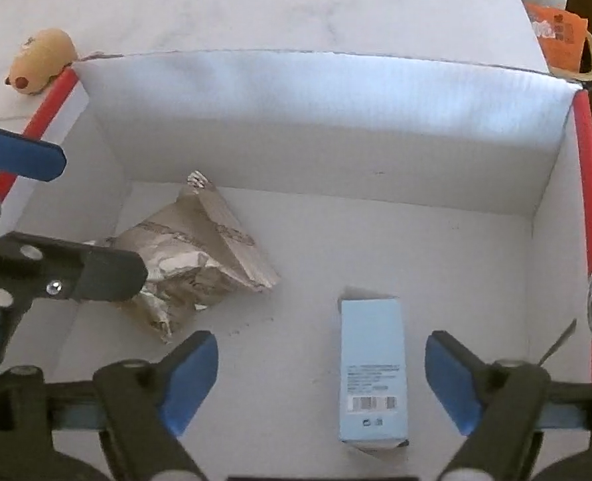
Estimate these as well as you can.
1. Compute the depth difference, the surface at [384, 45] minus the surface at [363, 127].
5.2 inches.
2. Compute the depth difference, the surface at [504, 245] minus the surface at [22, 148].
2.7 inches.
3. Compute the depth difference, the surface at [372, 263] minus the surface at [388, 99].
1.7 inches.
4. Would the surface at [427, 61] be more than 10 inches from the camera in this shot?
Nope.
5. Q: distance between the surface at [504, 245] and the surface at [363, 127]?
4.2 inches.
